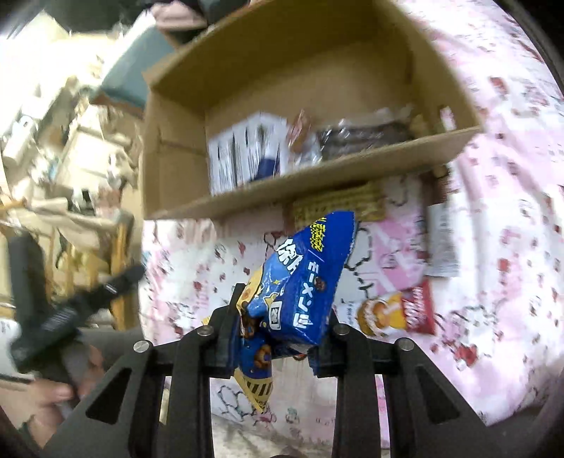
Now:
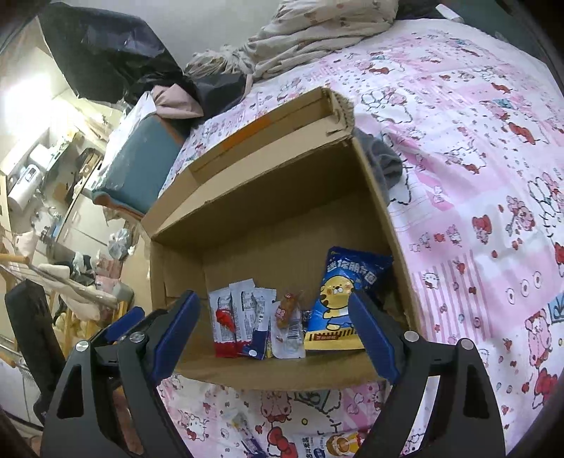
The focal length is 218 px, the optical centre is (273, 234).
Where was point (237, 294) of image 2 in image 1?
[240, 132]
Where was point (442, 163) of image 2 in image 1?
[451, 37]
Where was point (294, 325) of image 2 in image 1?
[308, 149]
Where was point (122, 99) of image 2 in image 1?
[119, 22]
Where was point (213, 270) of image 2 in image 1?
[215, 121]
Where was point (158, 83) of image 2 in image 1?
[157, 2]
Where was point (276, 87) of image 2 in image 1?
out of view
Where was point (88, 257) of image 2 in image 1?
[87, 191]
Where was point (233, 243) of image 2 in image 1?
[239, 91]
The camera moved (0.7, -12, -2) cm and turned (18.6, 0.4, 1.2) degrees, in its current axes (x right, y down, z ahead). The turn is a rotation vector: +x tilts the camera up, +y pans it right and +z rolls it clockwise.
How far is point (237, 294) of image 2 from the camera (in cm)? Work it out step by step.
Same point in image 1: (240, 132)
Lens distortion: too large to triangulate
Estimated depth: about 28.6 cm
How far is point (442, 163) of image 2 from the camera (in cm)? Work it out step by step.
Same point in image 1: (451, 37)
Lens distortion: too large to triangulate
Estimated depth: about 20.7 cm
